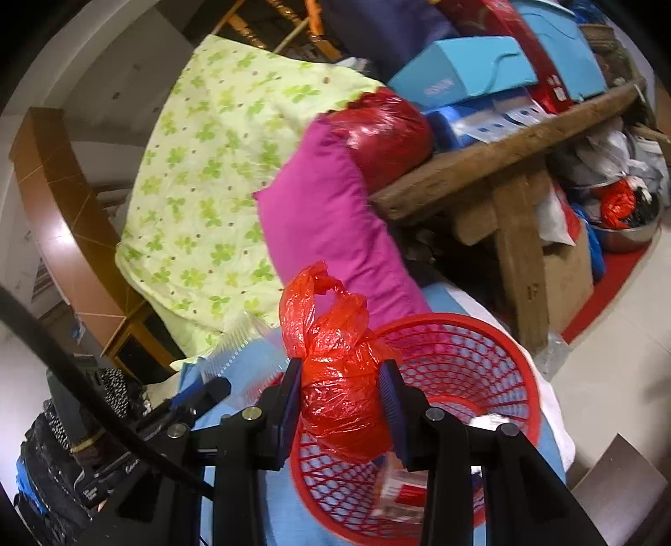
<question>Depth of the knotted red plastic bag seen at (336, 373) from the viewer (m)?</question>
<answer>0.110 m</answer>
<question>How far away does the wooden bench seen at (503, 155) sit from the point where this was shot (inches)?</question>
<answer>11.6 in</answer>
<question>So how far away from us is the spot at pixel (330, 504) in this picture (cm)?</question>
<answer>18.4 cm</answer>
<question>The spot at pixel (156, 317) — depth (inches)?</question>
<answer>45.9 in</answer>
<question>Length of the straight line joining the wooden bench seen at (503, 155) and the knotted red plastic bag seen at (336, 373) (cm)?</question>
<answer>40.1 cm</answer>
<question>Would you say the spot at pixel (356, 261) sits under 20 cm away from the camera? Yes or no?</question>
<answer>no</answer>
